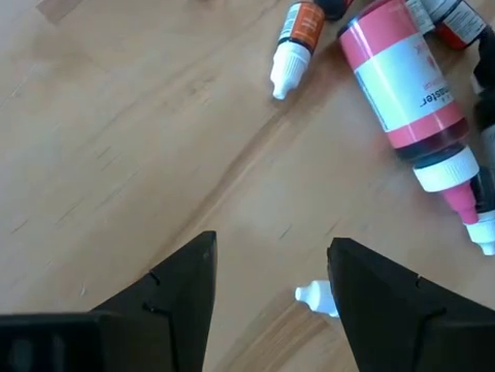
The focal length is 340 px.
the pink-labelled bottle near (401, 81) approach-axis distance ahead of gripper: 6.9 cm
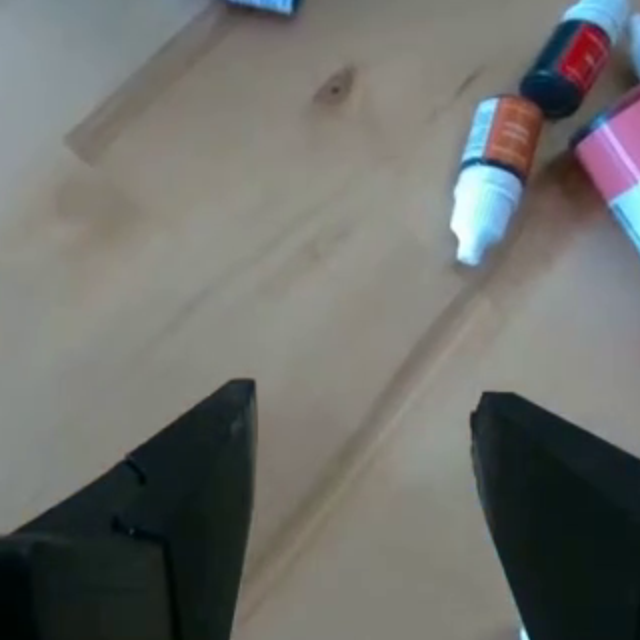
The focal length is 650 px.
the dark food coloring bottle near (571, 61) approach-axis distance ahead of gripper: 10.1 cm
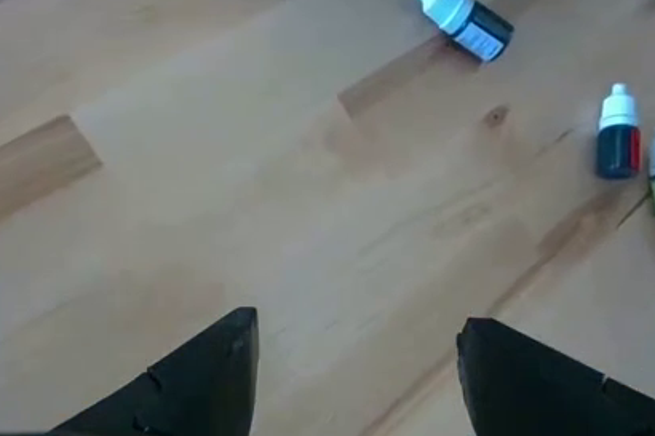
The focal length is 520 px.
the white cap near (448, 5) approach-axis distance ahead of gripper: 15.3 cm
